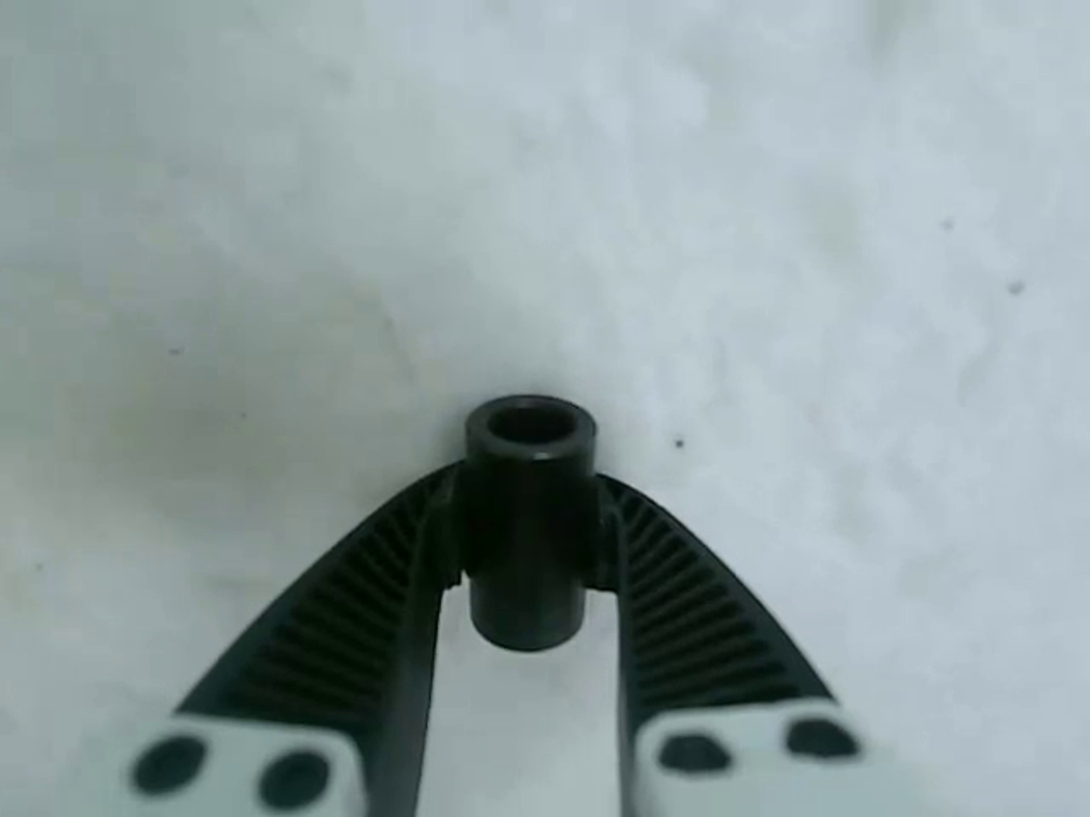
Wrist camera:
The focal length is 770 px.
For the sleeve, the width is 2.3 cm.
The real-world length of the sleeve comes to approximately 4.2 cm.
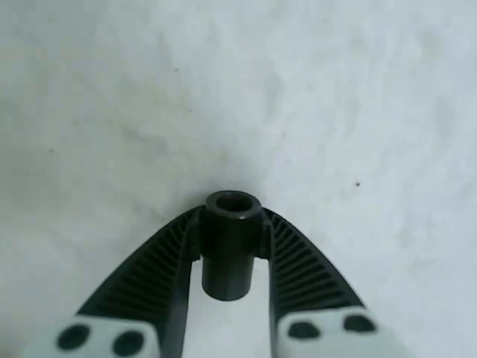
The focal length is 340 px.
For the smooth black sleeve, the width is 2.1 cm.
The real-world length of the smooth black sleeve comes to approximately 4.1 cm.
